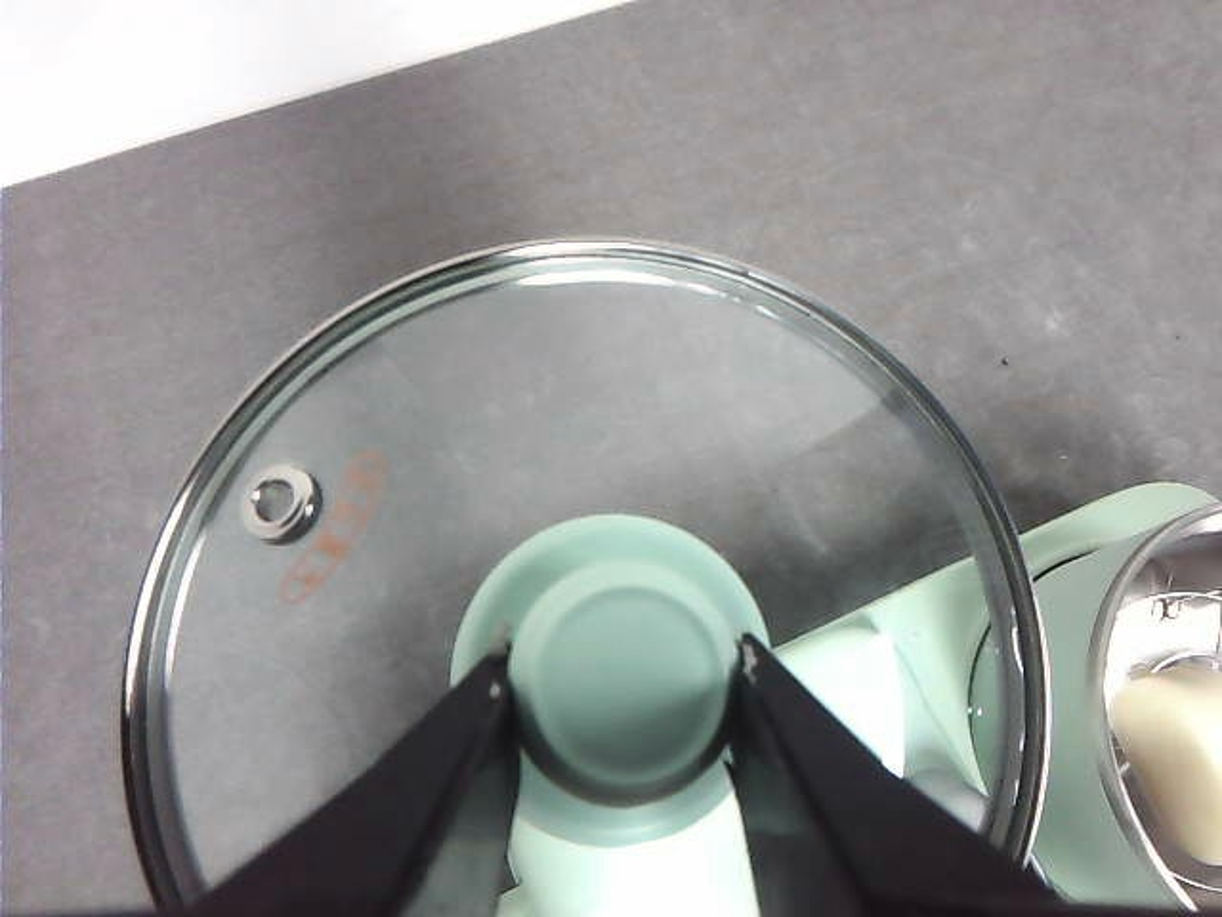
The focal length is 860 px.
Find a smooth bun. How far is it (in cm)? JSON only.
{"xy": [1169, 736], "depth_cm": 30.3}
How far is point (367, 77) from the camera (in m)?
0.494
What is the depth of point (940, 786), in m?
0.327
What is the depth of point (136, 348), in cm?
43.8
